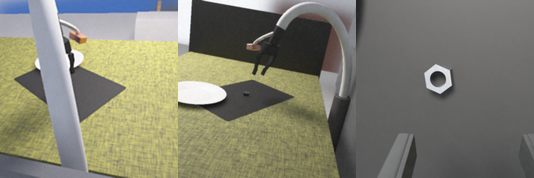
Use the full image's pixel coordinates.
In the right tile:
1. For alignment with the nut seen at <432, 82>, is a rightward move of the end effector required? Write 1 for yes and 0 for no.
0
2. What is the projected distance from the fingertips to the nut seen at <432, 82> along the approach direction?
Something like 9.9 centimetres.
